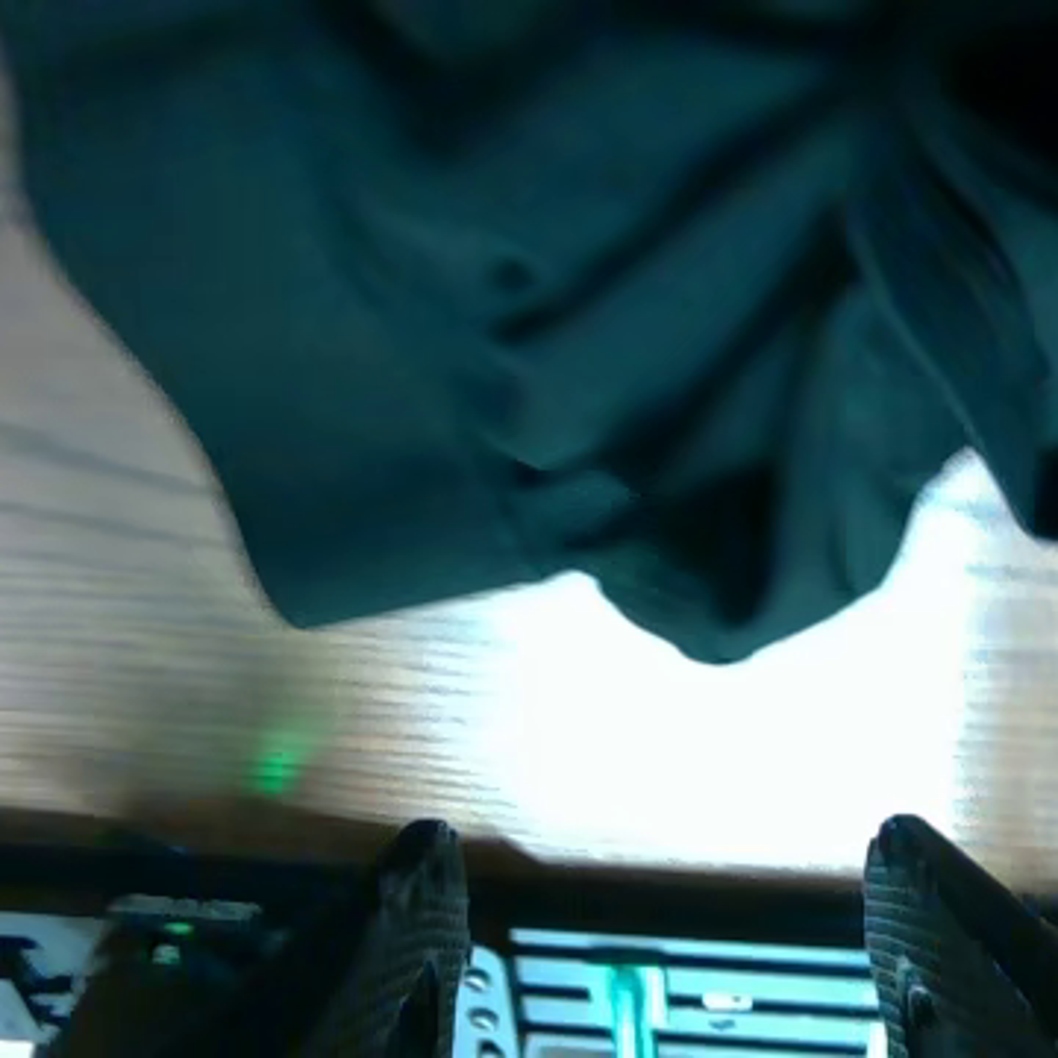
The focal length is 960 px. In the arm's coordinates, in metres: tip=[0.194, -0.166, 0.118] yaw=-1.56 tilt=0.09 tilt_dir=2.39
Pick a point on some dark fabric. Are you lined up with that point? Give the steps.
Dark fabric: at (583, 280)
Where the gripper would land: (699, 397)
Gap right in the image ≈ -0.024 m
Gap up in the image ≈ 0.024 m
Image right, in the arm's axes = (cos(yaw), sin(yaw)) = (cos(-1.56), sin(-1.56)) = (0.011, -1.000)
Image up, in the arm's axes = (-sin(yaw), cos(yaw)) = (1.000, 0.011)
Move = gap right × image right + gap up × image up = -0.024 × (0.011, -1.000) + 0.024 × (1.000, 0.011) = (0.024, 0.024) m
New position = tip + move = (0.194, -0.166) + (0.024, 0.024) = (0.218, -0.142) m
Distance to move = √(0.024² + 0.024²) = 0.034 m
Lined up (within 0.02 m)? 0.034 ≥ 0.02, so no
